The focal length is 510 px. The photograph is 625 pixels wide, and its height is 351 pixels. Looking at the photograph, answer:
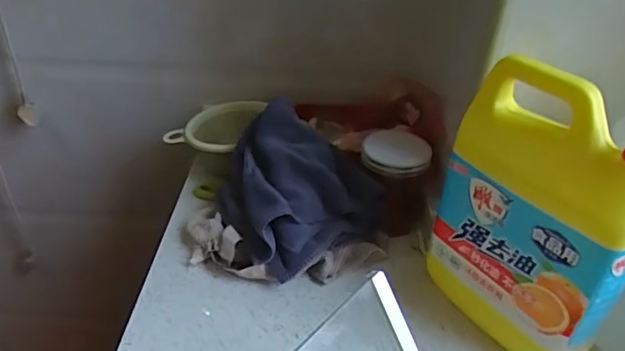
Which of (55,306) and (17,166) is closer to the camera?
(17,166)

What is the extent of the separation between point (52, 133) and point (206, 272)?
46.7 cm

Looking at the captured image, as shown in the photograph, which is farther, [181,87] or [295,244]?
[181,87]

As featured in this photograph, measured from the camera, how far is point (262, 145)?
0.613 m

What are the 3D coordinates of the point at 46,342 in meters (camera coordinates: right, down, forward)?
(-0.593, 0.373, 1.126)

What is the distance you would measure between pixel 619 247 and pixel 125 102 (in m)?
0.720

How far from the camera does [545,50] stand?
51.6cm

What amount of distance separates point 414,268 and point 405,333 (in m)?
0.248

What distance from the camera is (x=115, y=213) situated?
37.72 inches

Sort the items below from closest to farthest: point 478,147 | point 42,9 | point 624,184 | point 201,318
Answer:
point 624,184 → point 478,147 → point 201,318 → point 42,9

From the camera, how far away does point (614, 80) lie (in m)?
0.515

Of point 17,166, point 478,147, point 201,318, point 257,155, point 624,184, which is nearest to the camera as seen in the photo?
point 624,184

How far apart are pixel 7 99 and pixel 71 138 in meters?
0.112

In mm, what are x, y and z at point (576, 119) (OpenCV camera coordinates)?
(207, -43, 396)

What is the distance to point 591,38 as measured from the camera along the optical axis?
50.3cm

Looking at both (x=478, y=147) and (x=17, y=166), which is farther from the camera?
(x=17, y=166)

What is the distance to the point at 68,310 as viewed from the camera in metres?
1.101

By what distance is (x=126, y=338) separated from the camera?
19.83 inches

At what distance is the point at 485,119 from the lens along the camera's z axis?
0.460 metres

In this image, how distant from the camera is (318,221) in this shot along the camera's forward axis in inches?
22.93

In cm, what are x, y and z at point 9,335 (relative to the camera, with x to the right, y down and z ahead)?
(-66.4, 35.1, 110.8)

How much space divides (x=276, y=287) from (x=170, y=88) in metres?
0.398

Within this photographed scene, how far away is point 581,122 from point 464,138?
10.7 cm
